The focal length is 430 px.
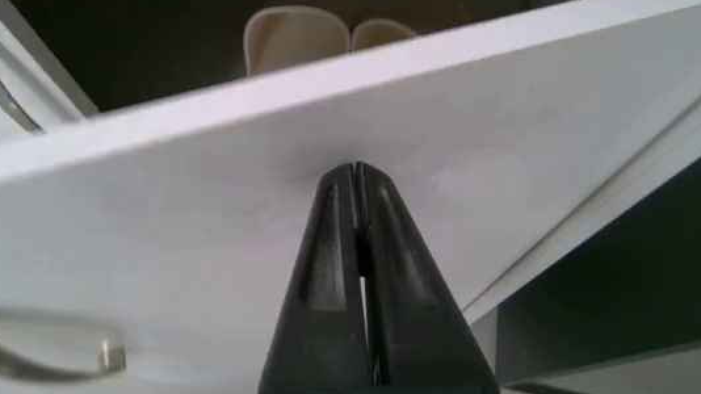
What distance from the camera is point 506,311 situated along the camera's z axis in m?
0.891

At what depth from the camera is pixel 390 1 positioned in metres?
0.459

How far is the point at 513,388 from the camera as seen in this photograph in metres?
0.883

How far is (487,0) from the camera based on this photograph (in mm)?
448
